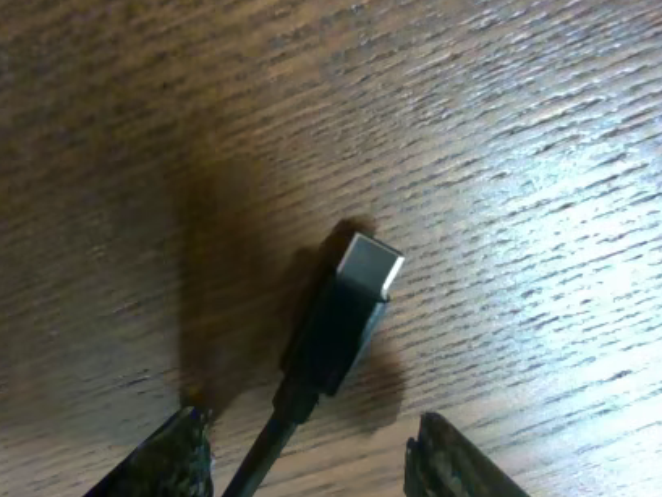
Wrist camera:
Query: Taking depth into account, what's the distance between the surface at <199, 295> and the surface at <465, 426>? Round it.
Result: The straight-line distance between the surface at <199, 295> and the surface at <465, 426> is 6 cm.
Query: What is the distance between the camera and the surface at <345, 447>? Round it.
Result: The depth of the surface at <345, 447> is 11 cm.
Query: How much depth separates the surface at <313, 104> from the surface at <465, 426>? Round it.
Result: Along the viewing axis, the surface at <465, 426> lies beyond the surface at <313, 104> by 4 cm.
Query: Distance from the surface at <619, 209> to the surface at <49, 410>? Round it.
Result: The straight-line distance between the surface at <49, 410> and the surface at <619, 209> is 10 cm.
